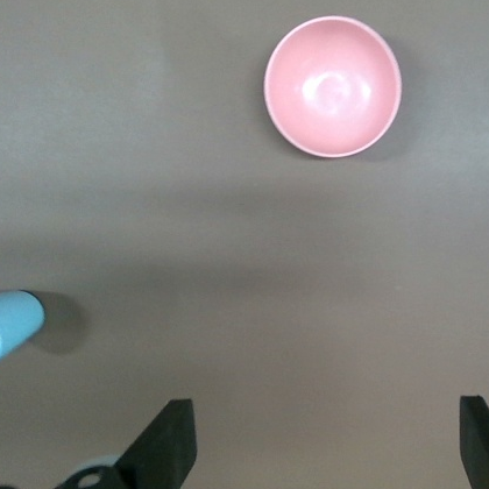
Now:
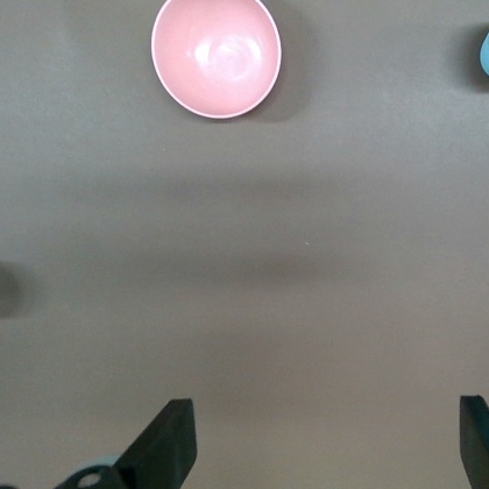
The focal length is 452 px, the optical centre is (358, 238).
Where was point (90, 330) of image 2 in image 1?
[156, 369]
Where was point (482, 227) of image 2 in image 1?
out of view
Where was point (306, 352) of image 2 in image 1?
[387, 401]
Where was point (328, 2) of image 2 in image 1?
[440, 44]
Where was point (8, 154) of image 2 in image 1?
[89, 181]
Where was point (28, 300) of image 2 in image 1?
[93, 336]
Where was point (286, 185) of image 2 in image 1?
[381, 227]
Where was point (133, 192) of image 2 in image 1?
[218, 227]
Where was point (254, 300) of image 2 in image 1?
[336, 345]
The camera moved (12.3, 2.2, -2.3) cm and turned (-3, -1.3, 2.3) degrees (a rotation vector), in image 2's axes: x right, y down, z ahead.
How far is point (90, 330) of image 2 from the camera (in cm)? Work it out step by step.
Match in image 1: (156, 369)
Lens distortion: small
Without the rotation = (156, 369) rotated by (3, 1.3, -2.3) degrees = (176, 350)
Shift in x = 176 − 90 = 86 px
Pixels from centre = 176 − 358 = -182 px
Depth = (focal length × move right − pixels from centre × move ahead) / shift = (452 × 12.3 − (-182) × (-2.3)) / 86 = (5559.6 − 418.6) / 86 = 5141 / 86 = 59.8 cm
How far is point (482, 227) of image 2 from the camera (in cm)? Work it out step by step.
Match in image 1: out of view, so can't triangulate
Depth by eye ≈ 54.8 cm
